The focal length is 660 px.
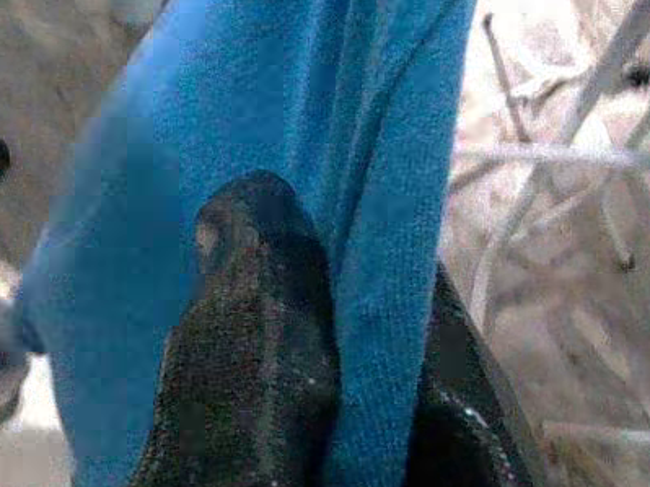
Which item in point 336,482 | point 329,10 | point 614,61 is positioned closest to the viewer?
point 336,482

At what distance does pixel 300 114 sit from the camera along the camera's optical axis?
10.5cm

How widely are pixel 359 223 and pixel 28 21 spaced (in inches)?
41.01

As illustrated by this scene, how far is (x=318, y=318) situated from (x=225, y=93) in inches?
2.57

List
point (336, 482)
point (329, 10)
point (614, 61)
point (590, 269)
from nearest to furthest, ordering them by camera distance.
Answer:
point (336, 482)
point (329, 10)
point (614, 61)
point (590, 269)

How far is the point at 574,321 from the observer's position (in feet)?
3.916

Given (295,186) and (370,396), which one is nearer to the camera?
(370,396)

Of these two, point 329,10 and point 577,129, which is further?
point 577,129

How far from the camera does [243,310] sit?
61mm

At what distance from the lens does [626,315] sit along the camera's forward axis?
124.7 centimetres

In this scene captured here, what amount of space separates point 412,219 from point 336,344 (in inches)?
0.54

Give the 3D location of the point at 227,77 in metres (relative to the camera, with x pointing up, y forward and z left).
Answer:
(0.029, 0.114, 0.017)

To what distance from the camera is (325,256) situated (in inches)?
2.79

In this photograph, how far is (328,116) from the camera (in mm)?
102

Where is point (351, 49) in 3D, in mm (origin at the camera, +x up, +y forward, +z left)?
(28, 93, -4)

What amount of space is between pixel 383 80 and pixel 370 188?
1.1 cm

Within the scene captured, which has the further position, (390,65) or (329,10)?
(329,10)

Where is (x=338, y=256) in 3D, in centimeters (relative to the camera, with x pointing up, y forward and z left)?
(-0.1, 6.8, -0.1)

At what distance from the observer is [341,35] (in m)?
0.099

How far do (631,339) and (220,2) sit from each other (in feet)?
4.196

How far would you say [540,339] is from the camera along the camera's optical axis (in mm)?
1156

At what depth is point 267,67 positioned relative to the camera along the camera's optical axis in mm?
112
